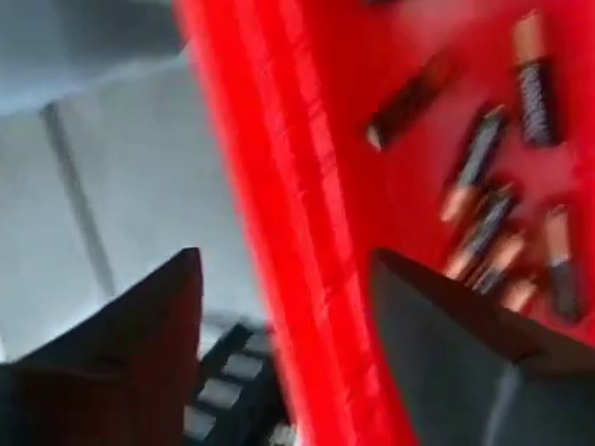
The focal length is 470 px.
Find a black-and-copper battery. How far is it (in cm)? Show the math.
Pixel: (487, 131)
Opposite edges: (453, 220), (497, 105)
Size in pixels = √((497 − 453)² + (220 − 105)²) = 123 px
Physical size ≈ 5.3 cm
Depth = focal length × physical size / size in pixels = 470 × 5.3 / 123 = 20.3 cm
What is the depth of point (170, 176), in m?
1.222
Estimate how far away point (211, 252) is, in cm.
124.0
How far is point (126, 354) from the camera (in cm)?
6.1
